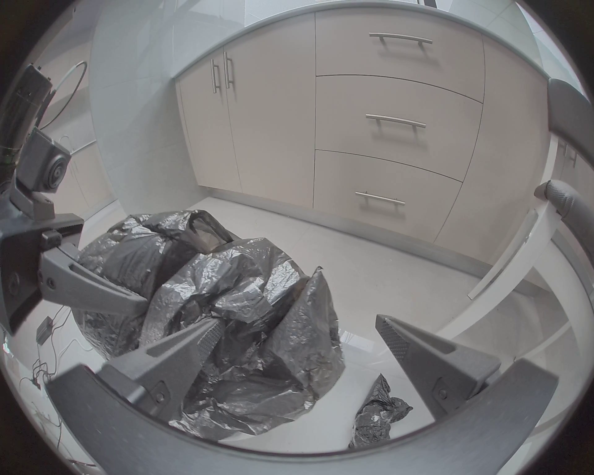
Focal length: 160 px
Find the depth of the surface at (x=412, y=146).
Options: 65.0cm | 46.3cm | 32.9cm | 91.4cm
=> 32.9cm
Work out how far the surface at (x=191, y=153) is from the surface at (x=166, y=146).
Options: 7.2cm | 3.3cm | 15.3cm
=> 15.3cm
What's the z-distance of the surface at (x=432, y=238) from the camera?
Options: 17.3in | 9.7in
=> 17.3in
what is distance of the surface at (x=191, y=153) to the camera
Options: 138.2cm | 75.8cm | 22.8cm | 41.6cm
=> 75.8cm
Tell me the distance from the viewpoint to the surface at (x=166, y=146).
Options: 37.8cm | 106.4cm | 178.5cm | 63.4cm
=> 63.4cm
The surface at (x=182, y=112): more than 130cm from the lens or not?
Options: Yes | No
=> No
